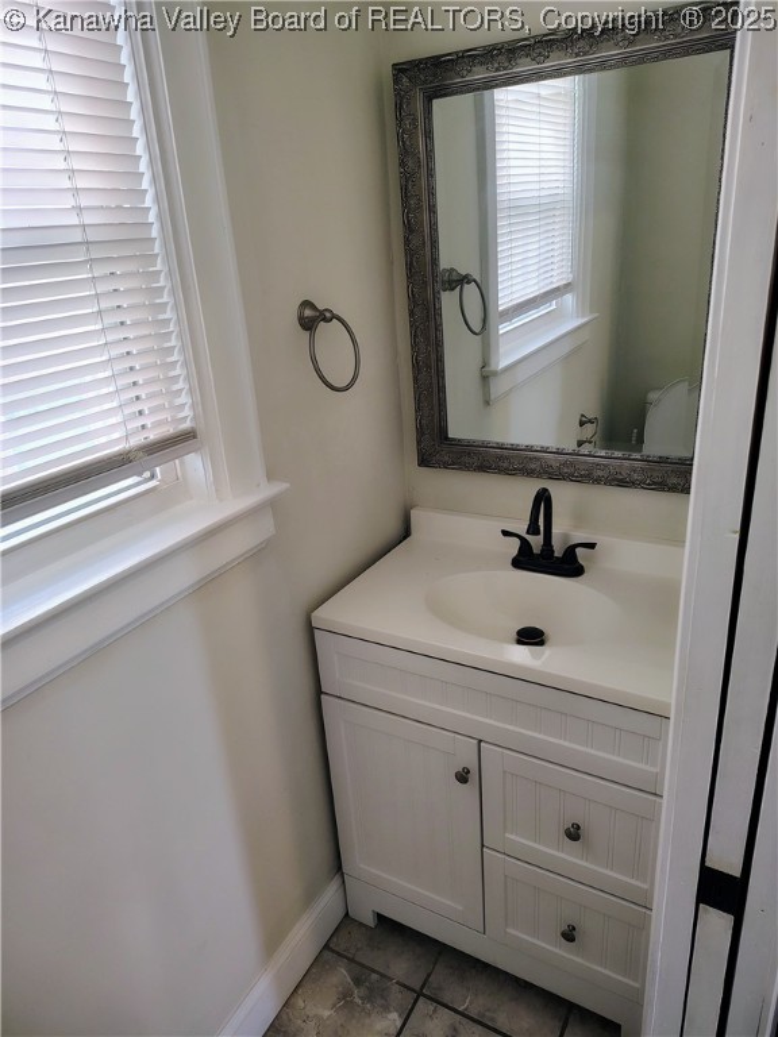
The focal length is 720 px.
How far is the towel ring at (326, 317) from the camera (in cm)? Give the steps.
Edge pixels: (310, 300), (340, 394)
Physical size ≈ 19.4 cm
Size in pixels = √((340 − 310)² + (394 − 300)²) = 99 px
Depth = focal length × physical size ÷ size in pixels = 720 × 19.4 ÷ 99 = 141.1 cm
